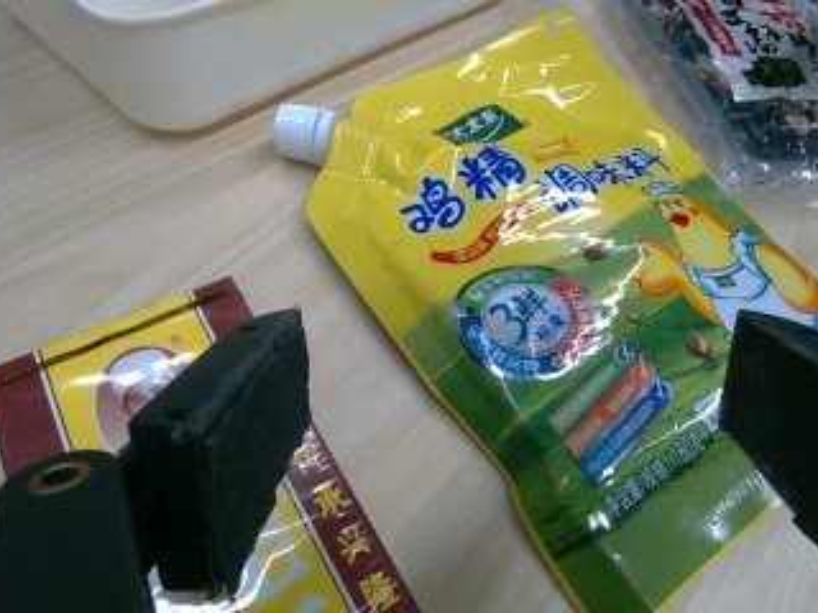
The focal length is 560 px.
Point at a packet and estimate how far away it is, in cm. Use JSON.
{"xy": [555, 261], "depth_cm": 17.5}
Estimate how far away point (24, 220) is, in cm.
18.1
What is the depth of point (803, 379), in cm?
7.6
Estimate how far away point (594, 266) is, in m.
0.173
